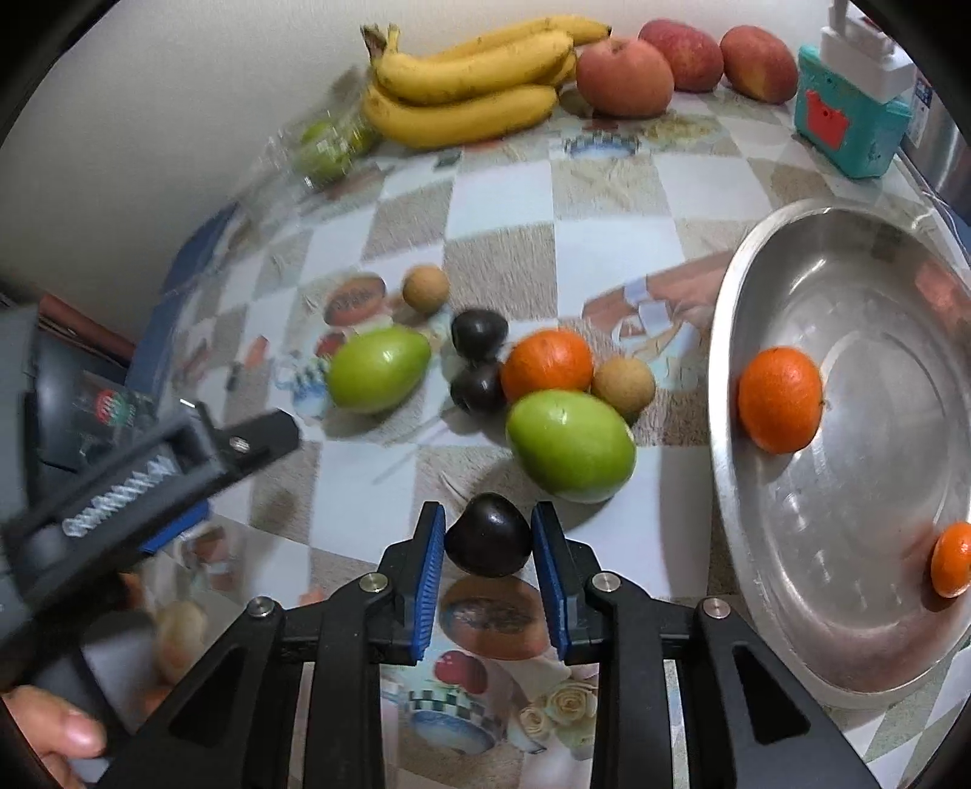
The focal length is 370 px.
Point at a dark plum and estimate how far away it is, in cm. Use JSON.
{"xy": [489, 535], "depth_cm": 11.1}
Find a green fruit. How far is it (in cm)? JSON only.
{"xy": [571, 446], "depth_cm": 10.7}
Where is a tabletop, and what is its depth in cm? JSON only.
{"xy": [504, 195], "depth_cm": 20.1}
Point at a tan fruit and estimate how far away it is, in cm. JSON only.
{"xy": [624, 384], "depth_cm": 13.0}
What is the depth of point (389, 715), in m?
0.142
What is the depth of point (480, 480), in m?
0.163
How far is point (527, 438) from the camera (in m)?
0.110
